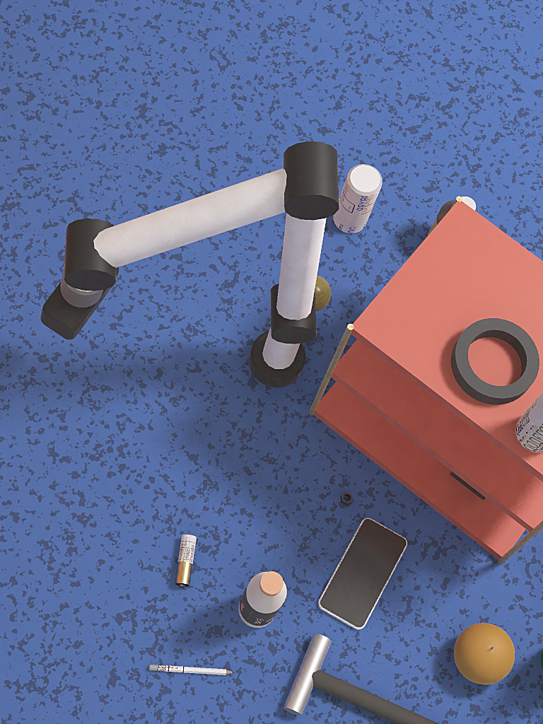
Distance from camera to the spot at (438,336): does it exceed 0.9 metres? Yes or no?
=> Yes
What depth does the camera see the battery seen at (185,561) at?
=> Roughly 2.05 metres
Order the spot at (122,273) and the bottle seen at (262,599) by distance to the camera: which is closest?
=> The bottle seen at (262,599)
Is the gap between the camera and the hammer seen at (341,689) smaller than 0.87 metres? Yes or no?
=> No
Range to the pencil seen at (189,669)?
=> Roughly 2.00 metres
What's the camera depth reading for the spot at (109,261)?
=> Roughly 1.75 metres
